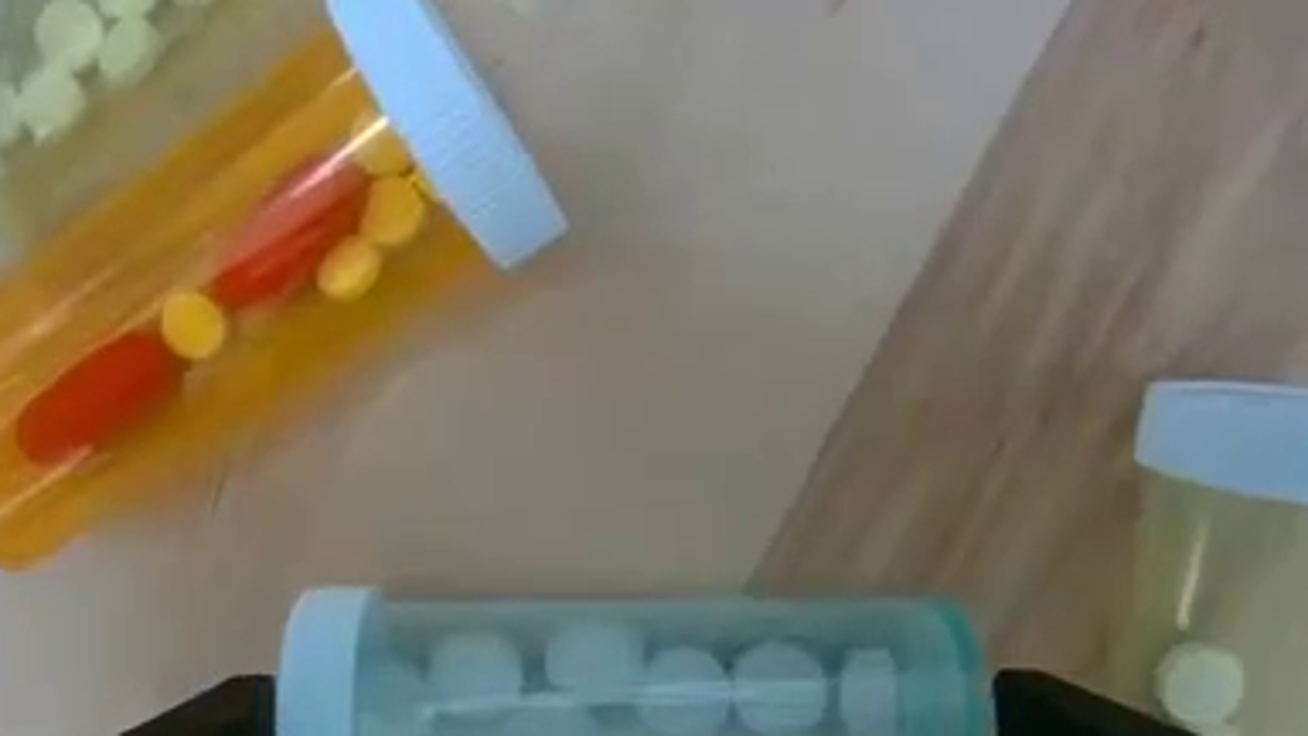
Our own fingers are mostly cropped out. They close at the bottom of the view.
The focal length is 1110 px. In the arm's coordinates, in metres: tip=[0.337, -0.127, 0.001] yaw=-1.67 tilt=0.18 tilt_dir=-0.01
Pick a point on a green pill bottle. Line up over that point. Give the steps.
Green pill bottle: pixel (631, 720)
Where the gripper would land: (645, 725)
Gap right in the image ≈ -0.002 m
Gap up in the image ≈ 0.005 m
Image right, in the arm's axes = (cos(yaw), sin(yaw)) = (cos(-1.67), sin(-1.67)) = (-0.099, -0.995)
Image up, in the arm's axes = (-sin(yaw), cos(yaw)) = (0.995, -0.099)
Move = gap right × image right + gap up × image up = -0.002 × (-0.099, -0.995) + 0.005 × (0.995, -0.099) = (0.005, 0.001) m
Goal = tip + move = (0.337, -0.127) + (0.005, 0.001) = (0.342, -0.126) m
Distance to move = √(0.005² + 0.001²) = 0.005 m
Lined up before the move (within 0.02 m)? 0.005 < 0.02, so yes
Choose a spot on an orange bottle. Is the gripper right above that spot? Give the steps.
Orange bottle: pixel (202, 277)
Where the gripper would land: (645, 725)
Gap right in the image ≈ -0.042 m
Gap up in the image ≈ 0.044 m
Image right, in the arm's axes = (cos(yaw), sin(yaw)) = (cos(-1.67), sin(-1.67)) = (-0.099, -0.995)
Image up, in the arm's axes = (-sin(yaw), cos(yaw)) = (0.995, -0.099)
Move = gap right × image right + gap up × image up = -0.042 × (-0.099, -0.995) + 0.044 × (0.995, -0.099) = (0.048, 0.037) m
Goal = tip + move = (0.337, -0.127) + (0.048, 0.037) = (0.385, -0.090) m
Distance to move = √(0.048² + 0.037²) = 0.061 m
Lined up (within 0.02 m)? 0.061 ≥ 0.02, so no
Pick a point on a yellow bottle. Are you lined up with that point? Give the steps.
Yellow bottle: pixel (5, 63)
Where the gripper would land: (645, 725)
Gap right in the image ≈ -0.055 m
Gap up in the image ≈ 0.062 m
Image right, in the arm's axes = (cos(yaw), sin(yaw)) = (cos(-1.67), sin(-1.67)) = (-0.099, -0.995)
Image up, in the arm's axes = (-sin(yaw), cos(yaw)) = (0.995, -0.099)
Move = gap right × image right + gap up × image up = -0.055 × (-0.099, -0.995) + 0.062 × (0.995, -0.099) = (0.067, 0.049) m
Goal = tip + move = (0.337, -0.127) + (0.067, 0.049) = (0.404, -0.078) m
Distance to move = √(0.067² + 0.049²) = 0.083 m
Lined up (within 0.02 m)? 0.083 ≥ 0.02, so no
